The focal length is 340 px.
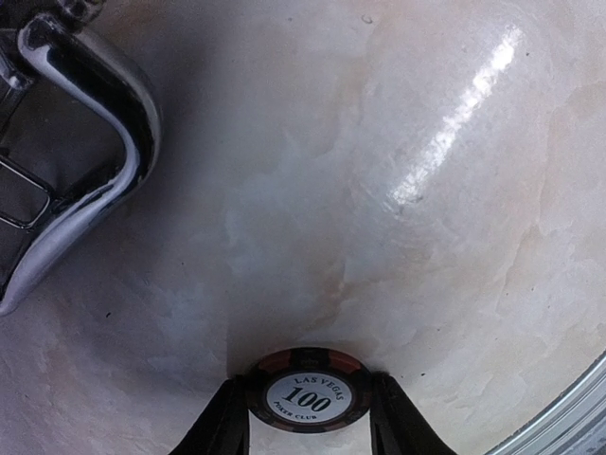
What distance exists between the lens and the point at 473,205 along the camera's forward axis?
70 mm

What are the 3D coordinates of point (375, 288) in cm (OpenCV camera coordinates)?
(1.7, 1.5, 7.9)

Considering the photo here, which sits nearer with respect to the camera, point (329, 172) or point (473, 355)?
point (329, 172)

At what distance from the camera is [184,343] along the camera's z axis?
0.088 meters

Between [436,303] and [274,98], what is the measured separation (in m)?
0.064

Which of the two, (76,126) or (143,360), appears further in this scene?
(143,360)

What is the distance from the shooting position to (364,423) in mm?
103

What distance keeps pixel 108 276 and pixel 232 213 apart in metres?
0.041

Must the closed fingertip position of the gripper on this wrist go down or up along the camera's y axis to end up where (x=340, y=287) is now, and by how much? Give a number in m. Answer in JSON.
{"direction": "up", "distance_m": 0.037}

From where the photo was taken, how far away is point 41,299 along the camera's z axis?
0.084 metres

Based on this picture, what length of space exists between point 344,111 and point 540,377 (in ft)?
0.395

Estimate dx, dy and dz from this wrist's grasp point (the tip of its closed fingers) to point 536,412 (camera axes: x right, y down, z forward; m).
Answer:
(0.102, 0.031, 0.014)

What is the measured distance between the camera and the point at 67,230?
6.4cm

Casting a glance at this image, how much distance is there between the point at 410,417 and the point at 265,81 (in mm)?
80

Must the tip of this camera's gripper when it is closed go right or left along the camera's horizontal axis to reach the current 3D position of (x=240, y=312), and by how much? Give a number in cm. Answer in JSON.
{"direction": "left", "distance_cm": 1.8}

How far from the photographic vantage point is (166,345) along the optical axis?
88 millimetres

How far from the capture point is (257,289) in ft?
0.261

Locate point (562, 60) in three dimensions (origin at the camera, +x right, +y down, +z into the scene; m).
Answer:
(0.061, -0.040, 0.055)

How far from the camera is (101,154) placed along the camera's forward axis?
2.58 inches

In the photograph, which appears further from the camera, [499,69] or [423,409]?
[423,409]

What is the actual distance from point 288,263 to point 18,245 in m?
0.082

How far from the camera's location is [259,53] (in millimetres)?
58

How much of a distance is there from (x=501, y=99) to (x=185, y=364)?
10.9 cm

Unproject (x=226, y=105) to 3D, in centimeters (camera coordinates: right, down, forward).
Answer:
(-1.5, -2.4, 6.2)

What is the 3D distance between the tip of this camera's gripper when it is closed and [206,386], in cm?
3.2
